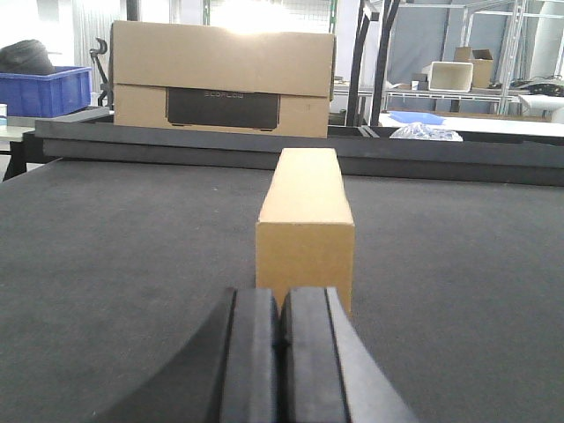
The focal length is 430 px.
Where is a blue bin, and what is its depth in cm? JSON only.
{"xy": [49, 87], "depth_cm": 147.4}
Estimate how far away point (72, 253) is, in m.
0.52
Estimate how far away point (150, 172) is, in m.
0.88
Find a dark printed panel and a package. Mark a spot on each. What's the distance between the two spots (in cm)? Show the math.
Dark printed panel: pixel (222, 109), depth ~ 92.6 cm
Package: pixel (304, 237), depth ~ 23.5 cm
Difference in the image plane ~ 23.7 cm
Depth difference = 92.6 - 23.5 = 69.1 cm
Distance = sqrt(difference in the image plane**2 + depth difference**2) = sqrt(23.7**2 + 69.1**2) = 73.1 cm
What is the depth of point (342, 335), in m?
0.10
